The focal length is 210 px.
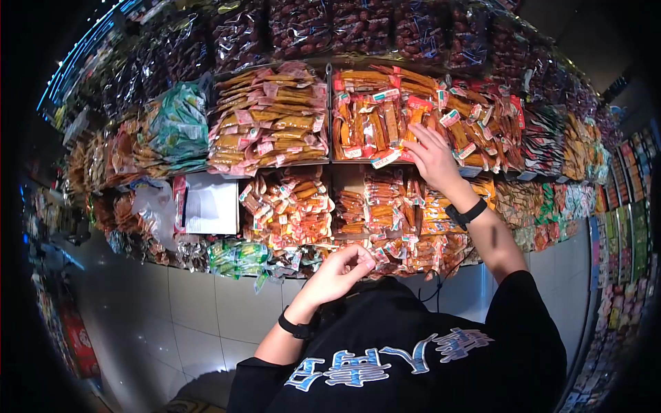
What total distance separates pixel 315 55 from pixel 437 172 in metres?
0.378

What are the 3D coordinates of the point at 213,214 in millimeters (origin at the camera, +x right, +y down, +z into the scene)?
(-418, 29, 584)

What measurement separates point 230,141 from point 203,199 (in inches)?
11.23

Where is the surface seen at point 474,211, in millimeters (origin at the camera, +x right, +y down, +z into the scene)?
(261, 12, 366)

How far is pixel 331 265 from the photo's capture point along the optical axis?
13.26 inches

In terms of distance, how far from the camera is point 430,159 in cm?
38.3

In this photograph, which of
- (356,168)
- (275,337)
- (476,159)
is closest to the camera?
(275,337)

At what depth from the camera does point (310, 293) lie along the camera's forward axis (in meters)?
0.327

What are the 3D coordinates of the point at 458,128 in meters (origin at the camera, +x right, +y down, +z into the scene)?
(0.273, -0.184, 0.432)

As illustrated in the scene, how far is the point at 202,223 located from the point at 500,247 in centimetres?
81.0

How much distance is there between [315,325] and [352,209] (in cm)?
43.2

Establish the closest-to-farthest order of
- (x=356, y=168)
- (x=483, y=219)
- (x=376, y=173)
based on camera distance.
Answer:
(x=483, y=219), (x=376, y=173), (x=356, y=168)

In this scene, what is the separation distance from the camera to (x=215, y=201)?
1.929 ft

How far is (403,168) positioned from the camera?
668 millimetres

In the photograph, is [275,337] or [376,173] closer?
[275,337]

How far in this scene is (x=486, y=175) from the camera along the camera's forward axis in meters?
0.615

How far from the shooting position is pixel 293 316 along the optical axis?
324 millimetres

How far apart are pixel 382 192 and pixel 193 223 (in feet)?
2.159

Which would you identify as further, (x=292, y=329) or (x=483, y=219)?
(x=483, y=219)

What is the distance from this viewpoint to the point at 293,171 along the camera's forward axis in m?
0.570

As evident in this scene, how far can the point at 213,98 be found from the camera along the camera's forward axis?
1.333ft

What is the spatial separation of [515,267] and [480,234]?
10.7 cm

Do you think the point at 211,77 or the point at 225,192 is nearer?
the point at 211,77
